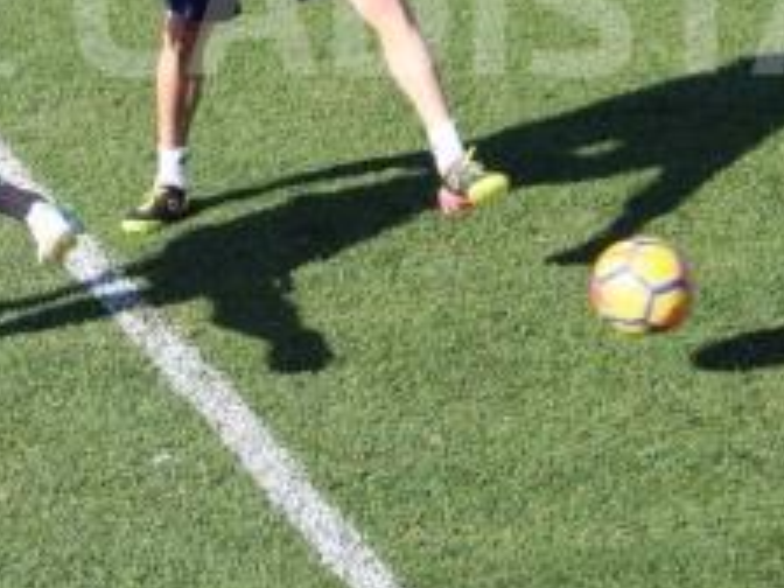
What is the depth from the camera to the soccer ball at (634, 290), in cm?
979.7
